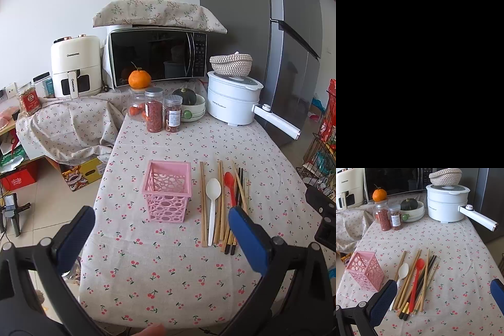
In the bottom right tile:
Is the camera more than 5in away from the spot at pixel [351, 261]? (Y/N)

Y

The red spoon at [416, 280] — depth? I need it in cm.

32cm

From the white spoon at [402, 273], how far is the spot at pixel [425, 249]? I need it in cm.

14cm

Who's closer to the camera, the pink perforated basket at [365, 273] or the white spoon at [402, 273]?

the pink perforated basket

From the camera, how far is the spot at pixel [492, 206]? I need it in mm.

569mm

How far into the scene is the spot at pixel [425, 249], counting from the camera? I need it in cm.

43cm

